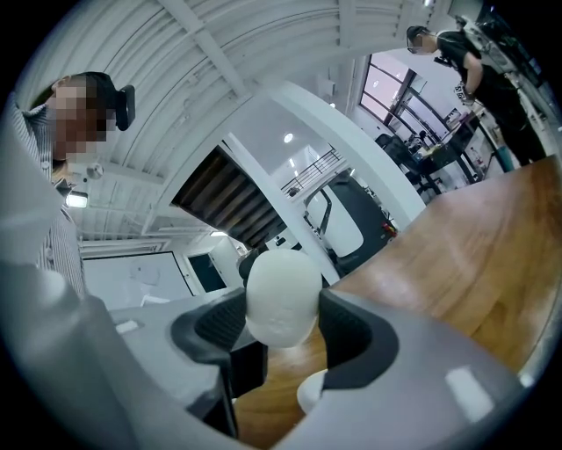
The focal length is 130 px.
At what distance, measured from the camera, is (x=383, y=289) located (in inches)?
12.28

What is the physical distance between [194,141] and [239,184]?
1.060 meters

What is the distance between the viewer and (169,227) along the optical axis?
2223mm

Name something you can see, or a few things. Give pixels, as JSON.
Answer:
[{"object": "rounded white bar", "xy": [281, 294]}, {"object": "table", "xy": [474, 264]}]

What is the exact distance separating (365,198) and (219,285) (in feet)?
14.097

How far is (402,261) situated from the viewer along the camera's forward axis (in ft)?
1.131

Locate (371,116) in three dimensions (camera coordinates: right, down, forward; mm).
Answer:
(4584, -5602, 4954)

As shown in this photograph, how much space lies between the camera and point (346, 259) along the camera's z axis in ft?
4.574

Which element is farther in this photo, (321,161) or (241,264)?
(321,161)

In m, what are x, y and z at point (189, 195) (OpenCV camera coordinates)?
(-1.654, -0.510, 2.034)

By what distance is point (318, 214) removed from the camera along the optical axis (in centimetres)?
152.6

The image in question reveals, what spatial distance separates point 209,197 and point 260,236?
5.061ft

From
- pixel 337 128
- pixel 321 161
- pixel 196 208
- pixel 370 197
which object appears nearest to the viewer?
pixel 337 128

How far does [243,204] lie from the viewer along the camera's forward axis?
2644 millimetres

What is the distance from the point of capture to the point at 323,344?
275mm

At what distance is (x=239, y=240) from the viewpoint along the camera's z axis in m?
3.190

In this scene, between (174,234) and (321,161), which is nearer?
(174,234)

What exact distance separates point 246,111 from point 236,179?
119.5cm
